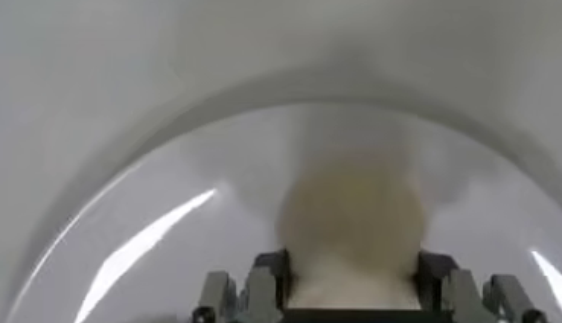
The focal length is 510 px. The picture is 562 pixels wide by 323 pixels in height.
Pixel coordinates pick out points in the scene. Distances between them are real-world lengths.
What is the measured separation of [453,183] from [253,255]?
0.349 ft

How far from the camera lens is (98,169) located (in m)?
0.271

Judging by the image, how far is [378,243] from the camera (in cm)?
24.7

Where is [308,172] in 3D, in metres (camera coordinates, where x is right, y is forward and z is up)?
(0.014, 0.251, -0.006)

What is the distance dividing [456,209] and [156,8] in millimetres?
189

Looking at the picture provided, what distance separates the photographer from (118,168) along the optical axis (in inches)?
10.64

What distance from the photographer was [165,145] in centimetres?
24.8

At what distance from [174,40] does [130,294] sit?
0.131 m

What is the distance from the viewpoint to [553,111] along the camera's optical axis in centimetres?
26.2

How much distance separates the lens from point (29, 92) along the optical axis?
0.905 ft

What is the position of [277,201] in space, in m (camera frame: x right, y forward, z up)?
(-0.001, 0.253, -0.020)

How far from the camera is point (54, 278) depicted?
24.8cm

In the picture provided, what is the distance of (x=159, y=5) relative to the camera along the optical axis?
0.274 meters

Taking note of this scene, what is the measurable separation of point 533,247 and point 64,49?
0.868 feet

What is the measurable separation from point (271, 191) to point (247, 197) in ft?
0.041

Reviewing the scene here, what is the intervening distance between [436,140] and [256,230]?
0.100m

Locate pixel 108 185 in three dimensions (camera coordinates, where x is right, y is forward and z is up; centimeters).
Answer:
(-8.1, 24.8, -1.1)

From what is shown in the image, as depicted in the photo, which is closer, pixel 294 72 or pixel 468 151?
pixel 468 151

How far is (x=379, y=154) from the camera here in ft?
0.814

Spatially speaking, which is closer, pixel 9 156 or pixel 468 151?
pixel 468 151

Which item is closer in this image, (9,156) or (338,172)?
(338,172)
